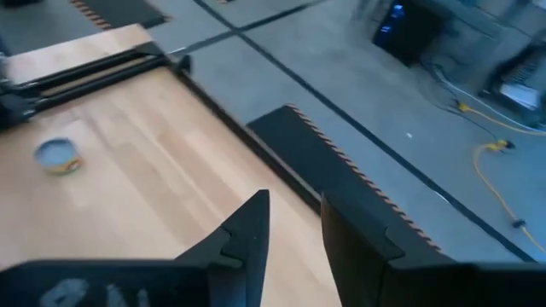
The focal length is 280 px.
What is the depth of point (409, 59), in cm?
264.3
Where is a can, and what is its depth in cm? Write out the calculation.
Pixel: (59, 156)
Endpoints: (49, 140), (66, 174)
Size in pixels = √((66 - 49)² + (174 - 140)²) = 38 px
Physical size ≈ 7.2 cm
Depth = focal length × physical size / size in pixels = 280 × 7.2 / 38 = 53.1 cm
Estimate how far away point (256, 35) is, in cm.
237.4
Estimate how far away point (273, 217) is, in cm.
55.8
